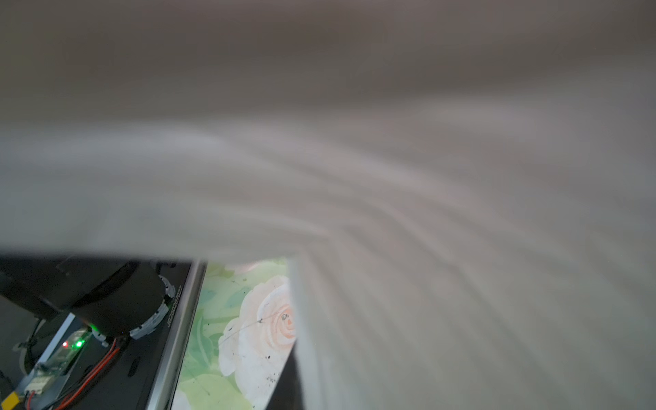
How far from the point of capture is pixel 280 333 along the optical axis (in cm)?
22.5

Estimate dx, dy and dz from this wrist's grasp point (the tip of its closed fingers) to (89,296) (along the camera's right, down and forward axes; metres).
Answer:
(-0.184, 0.008, 0.089)

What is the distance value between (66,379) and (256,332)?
0.165 meters

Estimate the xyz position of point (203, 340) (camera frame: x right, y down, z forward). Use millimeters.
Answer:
(-115, 112, 224)

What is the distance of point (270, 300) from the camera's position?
0.251m

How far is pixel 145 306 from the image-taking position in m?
0.219

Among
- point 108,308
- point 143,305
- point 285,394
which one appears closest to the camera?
point 285,394

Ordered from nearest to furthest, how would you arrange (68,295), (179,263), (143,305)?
(68,295) → (143,305) → (179,263)

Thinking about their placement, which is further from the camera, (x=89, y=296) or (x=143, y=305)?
(x=143, y=305)

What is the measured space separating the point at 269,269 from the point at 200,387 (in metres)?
0.120

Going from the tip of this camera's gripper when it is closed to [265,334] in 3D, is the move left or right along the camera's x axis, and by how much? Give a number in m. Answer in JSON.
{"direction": "left", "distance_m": 0.054}

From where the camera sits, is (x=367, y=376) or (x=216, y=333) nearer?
(x=367, y=376)

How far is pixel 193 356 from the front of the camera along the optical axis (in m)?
0.214

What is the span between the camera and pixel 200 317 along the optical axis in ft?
0.793

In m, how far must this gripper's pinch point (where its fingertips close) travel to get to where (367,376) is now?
0.106

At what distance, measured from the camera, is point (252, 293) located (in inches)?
10.15

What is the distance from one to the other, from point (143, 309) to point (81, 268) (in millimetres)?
67

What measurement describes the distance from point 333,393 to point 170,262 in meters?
0.237

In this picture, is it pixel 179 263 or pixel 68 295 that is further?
pixel 179 263

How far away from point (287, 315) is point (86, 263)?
0.550 ft

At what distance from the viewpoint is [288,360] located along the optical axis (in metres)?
0.079

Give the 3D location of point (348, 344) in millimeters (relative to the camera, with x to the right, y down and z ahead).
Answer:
(21, 96, 185)

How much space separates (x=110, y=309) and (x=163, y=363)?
6.5 centimetres

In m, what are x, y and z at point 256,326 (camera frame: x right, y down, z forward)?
(-0.066, 0.103, 0.232)

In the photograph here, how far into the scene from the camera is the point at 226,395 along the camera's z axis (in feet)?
0.627

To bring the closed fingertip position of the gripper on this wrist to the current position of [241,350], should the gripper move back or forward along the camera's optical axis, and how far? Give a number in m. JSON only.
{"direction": "forward", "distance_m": 0.122}

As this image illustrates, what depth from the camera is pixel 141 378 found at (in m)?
0.197
